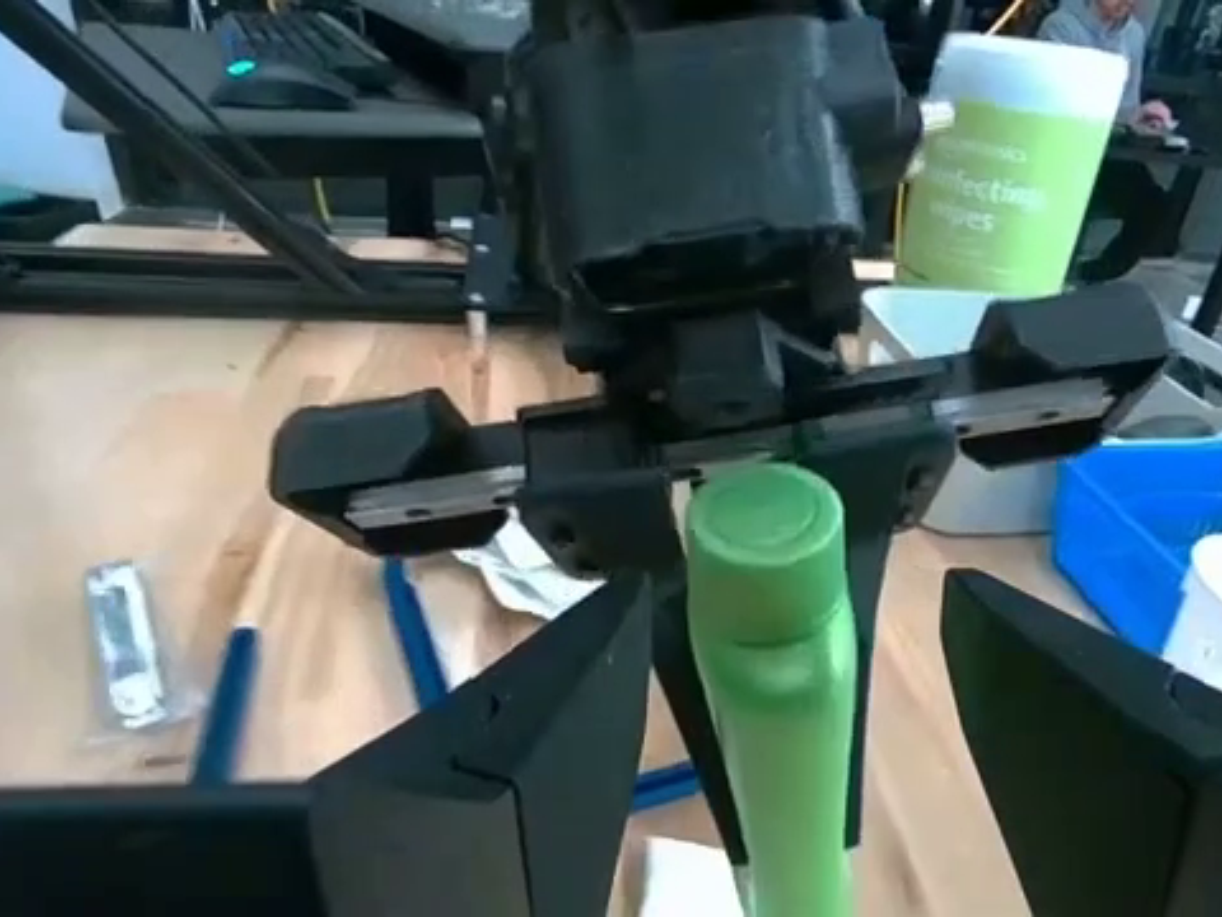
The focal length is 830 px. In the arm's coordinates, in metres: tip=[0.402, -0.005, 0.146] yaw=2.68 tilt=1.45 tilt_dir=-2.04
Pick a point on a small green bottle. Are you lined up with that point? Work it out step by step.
Small green bottle: at (770, 597)
Going straight down, the gripper lands at: (810, 598)
Error right in the image ~ -0.006 m
Error up in the image ~ -0.003 m
Image right, in the arm's axes = (cos(yaw), sin(yaw)) = (cos(2.68), sin(2.68)) = (-0.895, 0.445)
Image up, in the arm's axes = (-sin(yaw), cos(yaw)) = (-0.445, -0.895)
Move = error right * image right + error up * image up = -0.006 * (-0.895, 0.445) + (-0.003) * (-0.445, -0.895) = (0.007, 0.000) m
Target = tip + move = (0.402, -0.005) + (0.007, 0.000) = (0.409, -0.005) m
Length of the move = sqrt(0.007**2 + 0.000**2) = 0.007 m
Lined up (within 0.02 m)? 0.007 < 0.02, so yes
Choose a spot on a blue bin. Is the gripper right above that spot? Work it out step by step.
Blue bin: at (1149, 497)
Going straight down, the gripper lands at: (810, 598)
Error right in the image ~ 0.204 m
Error up in the image ~ 0.259 m
Image right, in the arm's axes = (cos(yaw), sin(yaw)) = (cos(2.68), sin(2.68)) = (-0.895, 0.445)
Image up, in the arm's axes = (-sin(yaw), cos(yaw)) = (-0.445, -0.895)
Move = error right * image right + error up * image up = 0.204 * (-0.895, 0.445) + 0.259 * (-0.445, -0.895) = (-0.298, -0.141) m
Target = tip + move = (0.402, -0.005) + (-0.298, -0.141) = (0.104, -0.146) m
Length of the move = sqrt((-0.298)**2 + (-0.141)**2) = 0.330 m
Lined up (within 0.02 m)? 0.330 >= 0.02, so no
